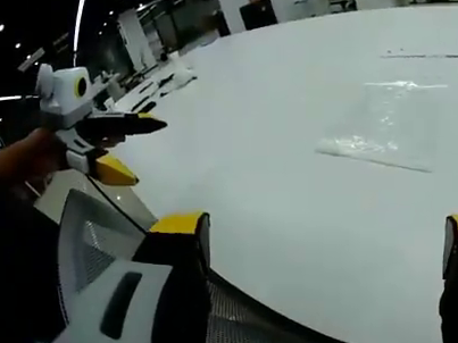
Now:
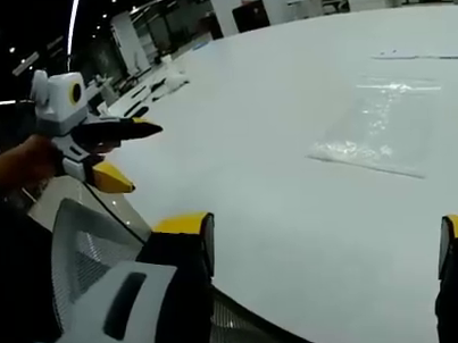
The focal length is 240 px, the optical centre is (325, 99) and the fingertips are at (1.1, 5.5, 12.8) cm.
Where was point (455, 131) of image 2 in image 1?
out of view
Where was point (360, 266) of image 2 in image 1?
[366, 259]
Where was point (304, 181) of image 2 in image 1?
[310, 174]
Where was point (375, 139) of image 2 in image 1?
[382, 134]
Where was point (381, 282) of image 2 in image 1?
[386, 275]
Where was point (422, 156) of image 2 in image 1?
[427, 151]
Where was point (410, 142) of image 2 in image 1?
[417, 137]
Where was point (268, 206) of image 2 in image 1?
[274, 199]
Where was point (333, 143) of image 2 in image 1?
[341, 138]
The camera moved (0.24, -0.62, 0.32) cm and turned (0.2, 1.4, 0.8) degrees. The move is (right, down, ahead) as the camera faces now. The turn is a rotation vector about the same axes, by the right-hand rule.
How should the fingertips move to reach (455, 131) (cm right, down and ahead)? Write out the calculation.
In image 1: out of view, so can't triangulate
Estimated depth ≈ 31.5 cm
Right of the camera ≈ 19.1 cm
Down from the camera ≈ 4.7 cm
From the fingertips = (right, down, depth) - fingertips = (19.1, 4.7, 31.5) - (1.1, 5.5, 12.8) = (18.0, -0.8, 18.7) cm
Is that point where the fingertips would close? no
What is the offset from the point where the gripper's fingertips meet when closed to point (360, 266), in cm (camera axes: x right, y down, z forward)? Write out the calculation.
In image 1: (366, 259)
Lens distortion: too large to triangulate
Estimated depth ≈ 19.2 cm
Right of the camera ≈ 3.5 cm
Down from the camera ≈ 16.4 cm
From the fingertips = (right, down, depth) - fingertips = (3.5, 16.4, 19.2) - (1.1, 5.5, 12.8) = (2.4, 10.9, 6.4) cm
Is that point where the fingertips would close? no
